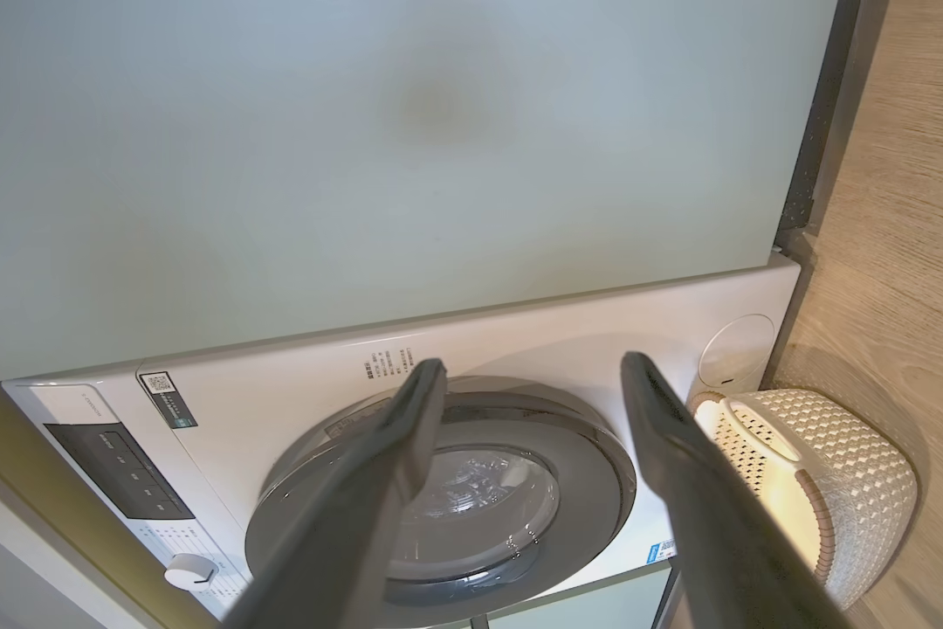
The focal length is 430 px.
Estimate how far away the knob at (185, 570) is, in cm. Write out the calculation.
Physical size ≈ 5.0 cm
Opposite edges: (168, 565), (212, 579)
Apparent size = √((212 - 168)² + (579 - 565)²) = 46 px
Distance = focal length · physical size / apparent size = 430 · 5.0 / 46 = 46.7 cm
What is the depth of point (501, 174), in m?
0.35
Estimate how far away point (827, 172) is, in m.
0.48
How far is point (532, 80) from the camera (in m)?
0.33
